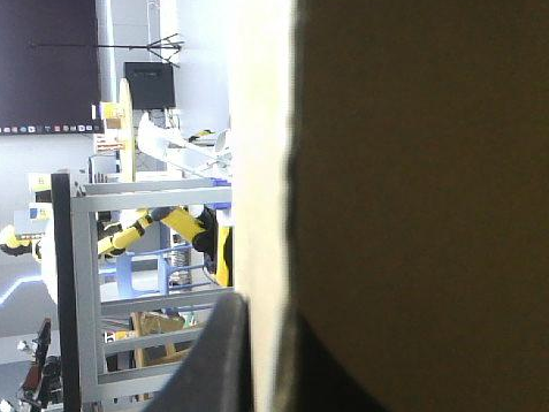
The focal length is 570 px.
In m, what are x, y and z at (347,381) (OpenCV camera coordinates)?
(0.010, 0.025, 0.082)

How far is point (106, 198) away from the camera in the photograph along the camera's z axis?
1709 mm

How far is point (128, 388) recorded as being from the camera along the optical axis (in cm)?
185.6

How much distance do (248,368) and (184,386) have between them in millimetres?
16

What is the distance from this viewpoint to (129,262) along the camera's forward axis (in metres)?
4.579

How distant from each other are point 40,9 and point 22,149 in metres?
1.275

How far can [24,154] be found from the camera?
516.8cm

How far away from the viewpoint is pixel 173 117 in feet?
16.572

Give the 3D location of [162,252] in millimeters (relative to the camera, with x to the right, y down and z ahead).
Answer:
(-878, 367, 4456)

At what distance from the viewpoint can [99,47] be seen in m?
5.183

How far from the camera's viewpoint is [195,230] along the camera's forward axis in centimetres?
355.3

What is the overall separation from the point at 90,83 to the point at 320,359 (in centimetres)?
553.7

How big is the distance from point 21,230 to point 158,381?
1087 millimetres

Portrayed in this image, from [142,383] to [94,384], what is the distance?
14.8 cm

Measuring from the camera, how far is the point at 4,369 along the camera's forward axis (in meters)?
5.005

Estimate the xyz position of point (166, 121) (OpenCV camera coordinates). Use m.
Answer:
(-0.977, -0.766, 5.076)

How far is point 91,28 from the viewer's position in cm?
515.0

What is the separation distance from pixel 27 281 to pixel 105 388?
3959mm
